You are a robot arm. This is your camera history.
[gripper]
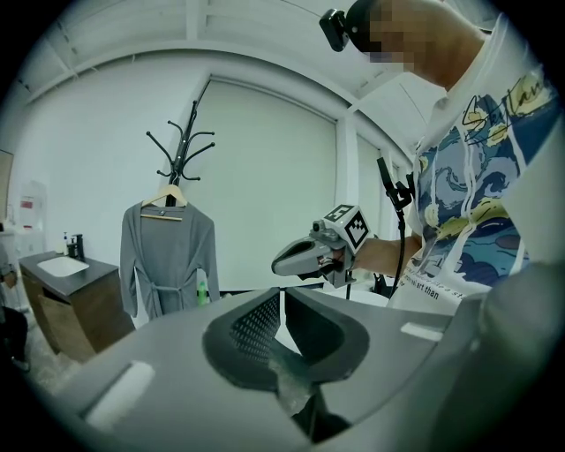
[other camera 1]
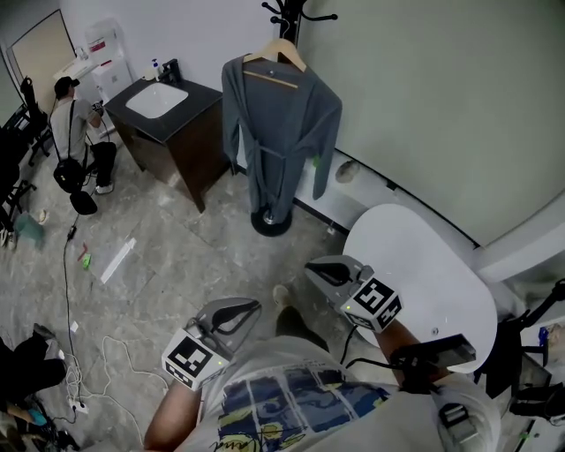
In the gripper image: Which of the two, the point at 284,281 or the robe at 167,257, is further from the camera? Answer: point at 284,281
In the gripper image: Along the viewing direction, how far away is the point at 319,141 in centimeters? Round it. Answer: 131
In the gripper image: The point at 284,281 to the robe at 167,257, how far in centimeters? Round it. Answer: 91
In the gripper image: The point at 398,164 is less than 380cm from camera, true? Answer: Yes
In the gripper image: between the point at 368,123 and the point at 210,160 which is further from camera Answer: point at 368,123
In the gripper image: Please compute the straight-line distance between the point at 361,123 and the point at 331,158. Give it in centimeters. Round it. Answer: 85
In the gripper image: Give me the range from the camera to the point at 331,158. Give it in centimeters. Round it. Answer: 137
